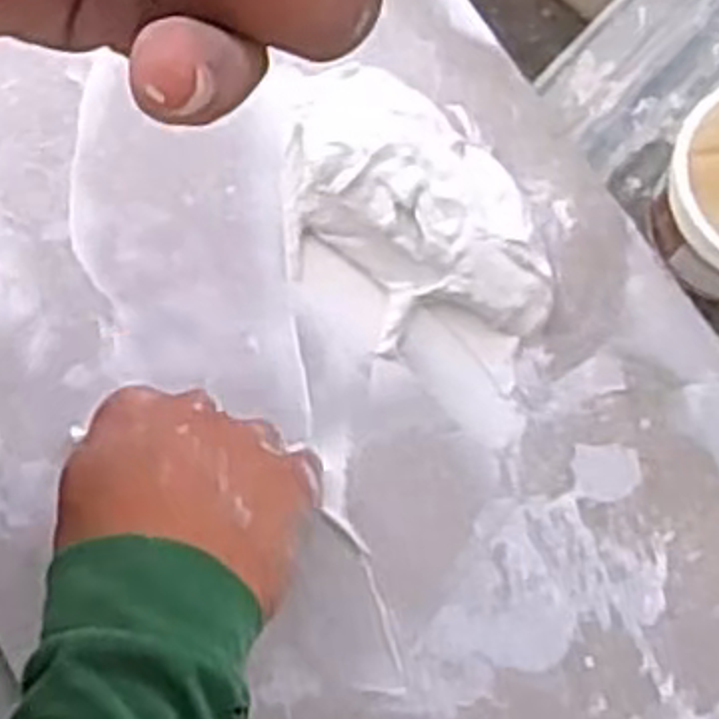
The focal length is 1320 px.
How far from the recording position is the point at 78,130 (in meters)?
0.626

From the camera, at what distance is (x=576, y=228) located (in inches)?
25.53

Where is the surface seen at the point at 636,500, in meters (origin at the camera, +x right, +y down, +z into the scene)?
(0.123, 0.061, 0.624)

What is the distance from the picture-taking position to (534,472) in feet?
2.036

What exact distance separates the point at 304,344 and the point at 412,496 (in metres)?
0.084

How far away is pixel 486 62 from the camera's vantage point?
665 millimetres

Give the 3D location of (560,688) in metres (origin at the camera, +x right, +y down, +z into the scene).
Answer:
(0.084, 0.138, 0.601)

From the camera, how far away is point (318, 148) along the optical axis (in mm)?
616

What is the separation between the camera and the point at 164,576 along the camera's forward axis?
0.411 meters

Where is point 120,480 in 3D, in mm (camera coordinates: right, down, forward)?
(-81, 41, 451)

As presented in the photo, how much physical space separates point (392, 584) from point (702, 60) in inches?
12.29

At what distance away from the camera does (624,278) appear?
0.646 m

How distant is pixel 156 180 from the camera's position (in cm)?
63.0

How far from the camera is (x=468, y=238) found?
2.024ft

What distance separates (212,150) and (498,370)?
17.1 cm

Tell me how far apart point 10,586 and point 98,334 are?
11.8 centimetres

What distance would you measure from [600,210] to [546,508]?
0.148 meters

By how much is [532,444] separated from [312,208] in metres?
0.147
